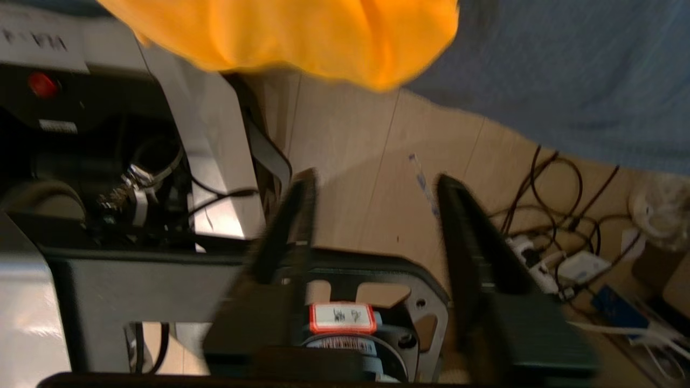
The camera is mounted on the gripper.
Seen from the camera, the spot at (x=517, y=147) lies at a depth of 29.4 inches.
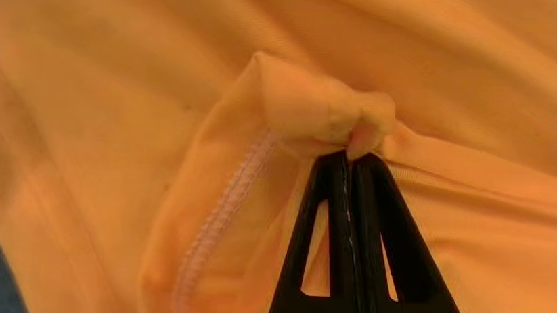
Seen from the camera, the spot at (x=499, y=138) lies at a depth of 5.3 inches.
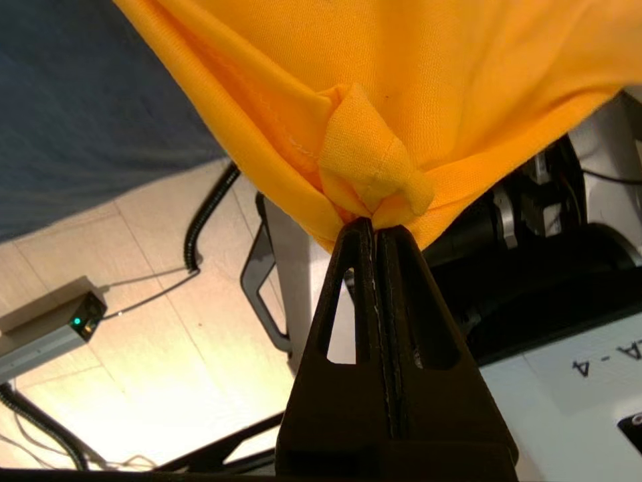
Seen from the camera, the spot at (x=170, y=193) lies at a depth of 30.3 inches.
